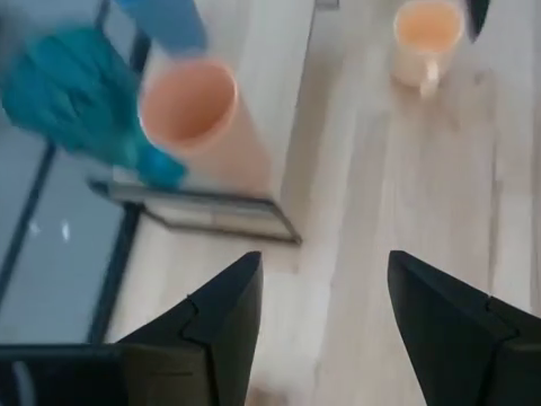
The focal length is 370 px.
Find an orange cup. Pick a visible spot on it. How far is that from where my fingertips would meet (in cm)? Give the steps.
Where the fingertips would meet: at (327, 270), depth ≈ 11.0 cm
Orange cup: at (196, 123), depth ≈ 31.0 cm
Forward = object depth - fingertip depth = 31.0 - 11.0 = 20.0 cm
Right of the fingertips ≈ -9.3 cm
Down from the fingertips ≈ -9.0 cm
Distance = √(forward² + right² + down²) = √(20.0² + (-9.3)² + (-9.0)²) = 23.8 cm
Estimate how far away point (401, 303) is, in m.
0.096
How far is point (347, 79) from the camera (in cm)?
56.2
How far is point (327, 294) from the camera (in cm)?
47.4
